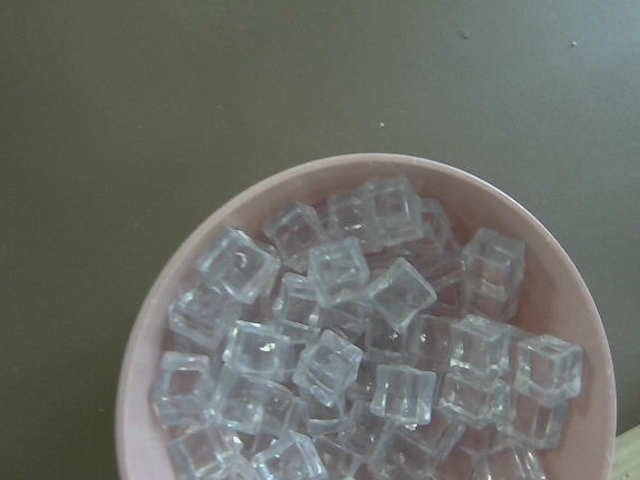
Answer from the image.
1. what is distance of the spot at (257, 123) to the camera
Measure in centimeters. Return JSON.
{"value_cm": 29.2}
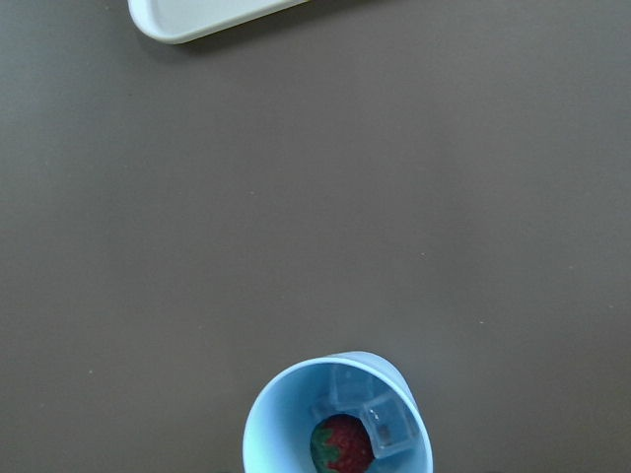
2. what is distance of the spot at (205, 37) to the camera
Measure in centimeters. Return JSON.
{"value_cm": 30.3}
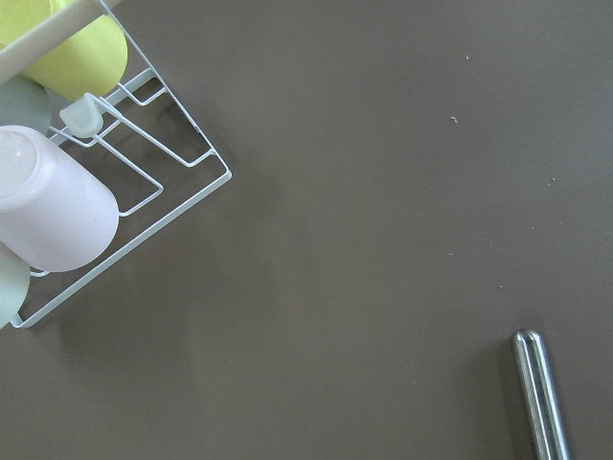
3. what is distance of the spot at (79, 189) to the camera
Measure in centimeters. Return JSON.
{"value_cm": 28.0}
